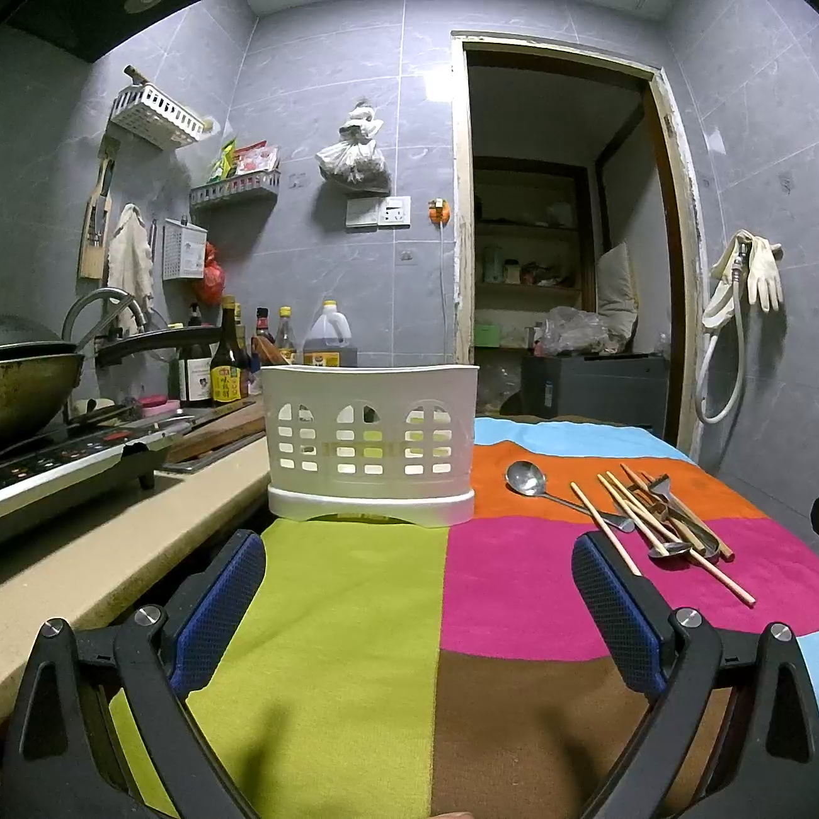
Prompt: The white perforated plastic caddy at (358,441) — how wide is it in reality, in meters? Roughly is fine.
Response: 0.12 m

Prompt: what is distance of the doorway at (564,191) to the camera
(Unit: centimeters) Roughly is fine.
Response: 196 cm

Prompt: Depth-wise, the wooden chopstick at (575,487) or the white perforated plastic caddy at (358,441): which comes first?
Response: the white perforated plastic caddy

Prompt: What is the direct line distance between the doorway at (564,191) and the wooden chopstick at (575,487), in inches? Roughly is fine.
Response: 91 in

